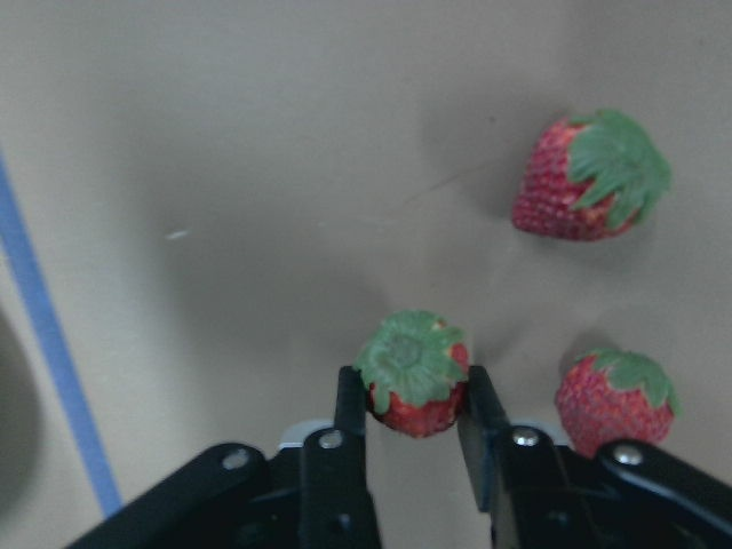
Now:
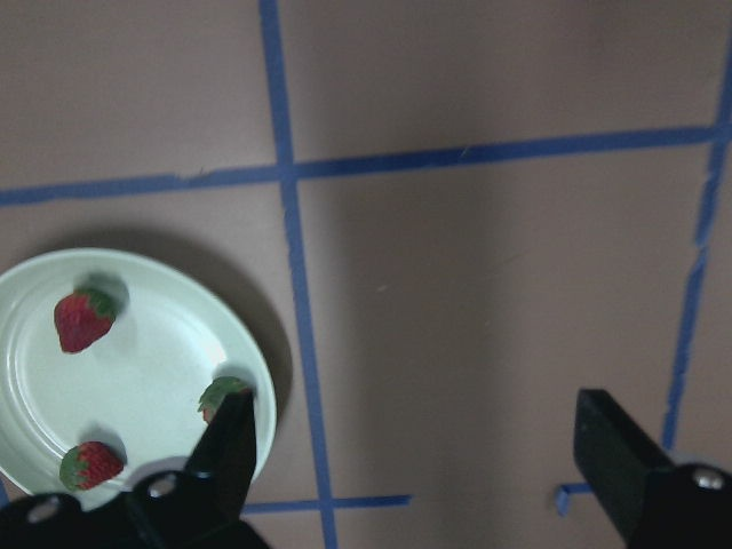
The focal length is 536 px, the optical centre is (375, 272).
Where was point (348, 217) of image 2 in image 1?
[88, 69]
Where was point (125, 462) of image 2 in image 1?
out of view
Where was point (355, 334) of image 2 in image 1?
[142, 312]
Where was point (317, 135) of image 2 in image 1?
out of view
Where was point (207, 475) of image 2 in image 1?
on the gripper
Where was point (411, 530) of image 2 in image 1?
out of view
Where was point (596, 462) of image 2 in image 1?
on the gripper
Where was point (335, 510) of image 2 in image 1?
out of view
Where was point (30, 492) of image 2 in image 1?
out of view
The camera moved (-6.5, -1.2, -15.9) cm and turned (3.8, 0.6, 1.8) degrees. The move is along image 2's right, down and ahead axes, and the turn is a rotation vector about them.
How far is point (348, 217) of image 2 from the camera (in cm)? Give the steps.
Match in image 1: (88, 69)
Lens distortion: small
Without the rotation = (88, 69) rotated by (-3.8, -0.6, -1.8) degrees = (82, 117)
Shift in x = 82 - 348 = -266 px
Pixels from centre = 82 - 375 = -293 px
Depth = (focal length * move right - pixels from centre * move ahead) / shift = (536 * (-6.5) - (-293) * (-15.9)) / (-266) = (-3484 - 4658.7) / (-266) = -8142.7 / (-266) = 30.6 cm
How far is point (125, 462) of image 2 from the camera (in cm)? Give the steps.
Match in image 1: out of view, so can't triangulate
Depth ≈ 35.8 cm
